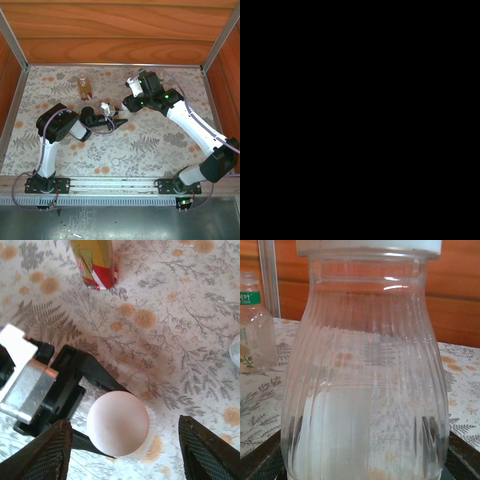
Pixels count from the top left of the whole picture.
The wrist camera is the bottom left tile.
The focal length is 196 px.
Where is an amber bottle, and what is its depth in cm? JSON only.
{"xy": [96, 262], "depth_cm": 31.6}
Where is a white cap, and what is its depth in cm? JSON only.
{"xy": [118, 422], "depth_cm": 12.1}
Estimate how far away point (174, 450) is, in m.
0.30
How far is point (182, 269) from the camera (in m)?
0.39
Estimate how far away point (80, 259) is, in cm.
31.4
